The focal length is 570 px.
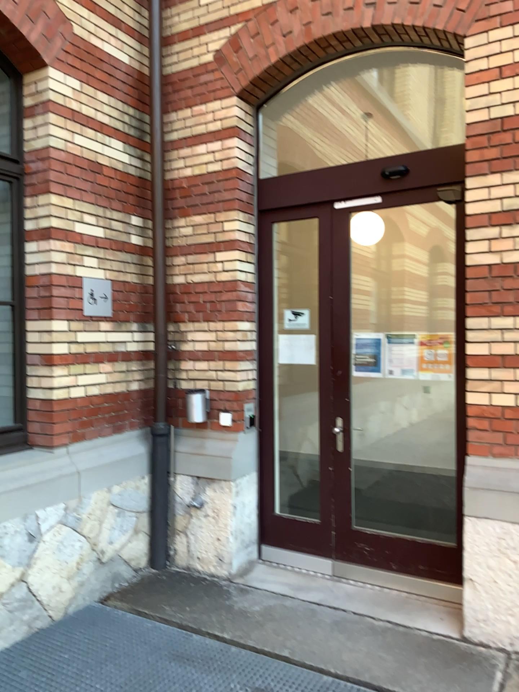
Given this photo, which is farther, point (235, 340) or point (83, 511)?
point (235, 340)

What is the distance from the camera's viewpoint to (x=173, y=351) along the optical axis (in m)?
4.23

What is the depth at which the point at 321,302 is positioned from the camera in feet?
12.9

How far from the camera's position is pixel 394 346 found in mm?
3768

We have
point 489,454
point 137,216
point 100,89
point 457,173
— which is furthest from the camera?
point 137,216

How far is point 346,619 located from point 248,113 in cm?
336

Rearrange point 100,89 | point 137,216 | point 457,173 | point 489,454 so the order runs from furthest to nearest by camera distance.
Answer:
point 137,216 > point 100,89 > point 457,173 > point 489,454

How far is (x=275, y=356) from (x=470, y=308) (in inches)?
58.8

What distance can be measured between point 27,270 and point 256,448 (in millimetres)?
1983

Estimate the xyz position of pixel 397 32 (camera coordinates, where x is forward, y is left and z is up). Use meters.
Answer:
(3.44, -0.84, 1.84)

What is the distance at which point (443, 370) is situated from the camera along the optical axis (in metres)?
3.59

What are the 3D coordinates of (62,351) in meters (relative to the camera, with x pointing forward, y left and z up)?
(3.60, 1.24, -0.08)

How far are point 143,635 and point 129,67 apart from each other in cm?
373

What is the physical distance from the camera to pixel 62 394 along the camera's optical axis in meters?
3.61

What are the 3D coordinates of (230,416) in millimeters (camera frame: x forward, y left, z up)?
(3973, 199, -541)

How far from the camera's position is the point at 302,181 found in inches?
158

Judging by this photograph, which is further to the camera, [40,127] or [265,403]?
[265,403]

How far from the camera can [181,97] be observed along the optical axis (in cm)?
416

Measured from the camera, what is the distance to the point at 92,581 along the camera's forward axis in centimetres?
369

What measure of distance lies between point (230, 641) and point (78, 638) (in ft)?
2.75

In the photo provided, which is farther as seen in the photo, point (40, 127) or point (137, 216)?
point (137, 216)

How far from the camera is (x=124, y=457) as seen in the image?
13.1ft

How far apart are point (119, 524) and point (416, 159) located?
123 inches
